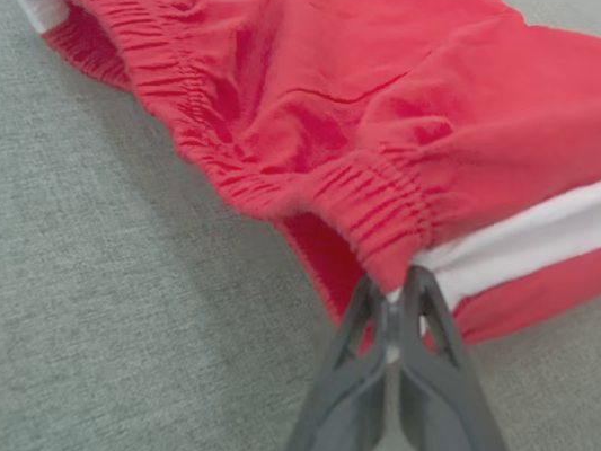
The camera sees the garment @ (341, 87) at a depth of 21.9 centimetres.
The camera is separated from the point at (42, 255) by 16.1 centimetres.
A string stretched from the garment @ (341, 87) to the point at (108, 195) would measure 9.7 centimetres.
